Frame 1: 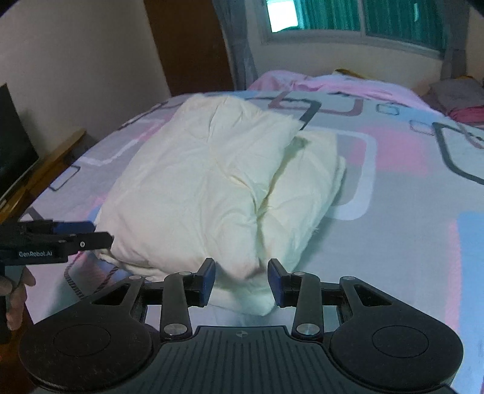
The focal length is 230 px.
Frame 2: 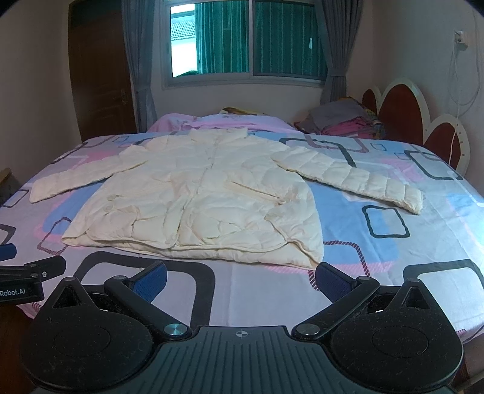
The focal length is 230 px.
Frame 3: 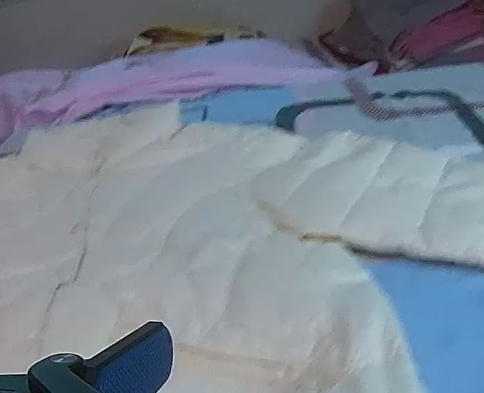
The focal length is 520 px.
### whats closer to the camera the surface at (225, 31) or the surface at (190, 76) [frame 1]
That would be the surface at (225, 31).

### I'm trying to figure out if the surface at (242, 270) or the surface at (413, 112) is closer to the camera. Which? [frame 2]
The surface at (242, 270) is the nearer one.

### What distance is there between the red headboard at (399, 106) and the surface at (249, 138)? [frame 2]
Roughly 1.36m.

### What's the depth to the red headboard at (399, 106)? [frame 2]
1.25m from the camera.

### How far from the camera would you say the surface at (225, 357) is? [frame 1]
Around 0.05m.

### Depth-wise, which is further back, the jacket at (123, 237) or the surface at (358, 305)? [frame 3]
Looks like the jacket at (123, 237).

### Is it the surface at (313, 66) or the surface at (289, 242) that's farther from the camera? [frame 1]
The farther one is the surface at (313, 66).

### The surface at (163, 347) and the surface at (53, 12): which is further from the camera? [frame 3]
the surface at (53, 12)

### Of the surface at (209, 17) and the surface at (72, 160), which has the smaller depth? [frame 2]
The surface at (72, 160) is closer to the camera.

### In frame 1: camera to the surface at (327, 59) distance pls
The depth is 1.43m.

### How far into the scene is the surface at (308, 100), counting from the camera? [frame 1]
About 0.49m from the camera.

